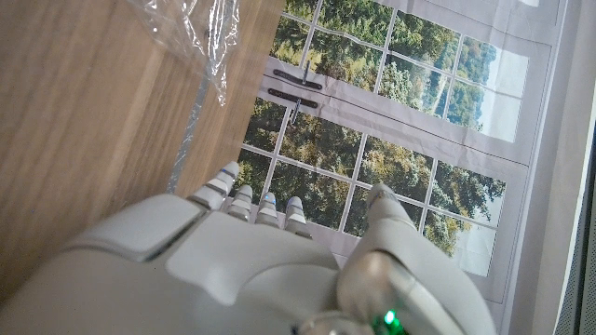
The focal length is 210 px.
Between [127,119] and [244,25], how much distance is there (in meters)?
0.23

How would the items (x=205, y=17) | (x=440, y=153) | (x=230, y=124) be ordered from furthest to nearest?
(x=440, y=153) > (x=230, y=124) > (x=205, y=17)

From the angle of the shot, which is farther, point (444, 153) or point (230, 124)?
point (444, 153)

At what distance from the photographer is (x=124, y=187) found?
149 mm

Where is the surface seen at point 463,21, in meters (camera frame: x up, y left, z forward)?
(0.387, -0.443, 0.567)

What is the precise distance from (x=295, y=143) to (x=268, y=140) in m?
0.07

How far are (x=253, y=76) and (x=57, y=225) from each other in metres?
0.38

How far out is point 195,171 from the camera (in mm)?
265

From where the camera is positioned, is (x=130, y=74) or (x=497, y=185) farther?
(x=497, y=185)

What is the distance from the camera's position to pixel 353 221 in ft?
1.64

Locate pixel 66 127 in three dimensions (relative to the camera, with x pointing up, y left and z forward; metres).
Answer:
(0.021, 0.115, 0.101)

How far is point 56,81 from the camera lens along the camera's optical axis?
92 mm

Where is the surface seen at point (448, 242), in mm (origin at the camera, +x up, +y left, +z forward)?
(-159, -371, 524)

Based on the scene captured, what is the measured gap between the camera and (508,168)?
548mm

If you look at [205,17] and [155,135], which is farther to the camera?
[205,17]

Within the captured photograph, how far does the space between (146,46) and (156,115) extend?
0.05 metres

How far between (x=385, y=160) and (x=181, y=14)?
477 mm

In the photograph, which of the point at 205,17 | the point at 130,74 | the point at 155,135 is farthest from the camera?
the point at 205,17

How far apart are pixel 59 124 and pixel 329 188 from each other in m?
0.45

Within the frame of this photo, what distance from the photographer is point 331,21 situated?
1.758 ft

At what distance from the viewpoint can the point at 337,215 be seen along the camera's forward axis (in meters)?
0.50

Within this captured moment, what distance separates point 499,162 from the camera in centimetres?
54.8

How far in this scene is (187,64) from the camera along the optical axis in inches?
7.29
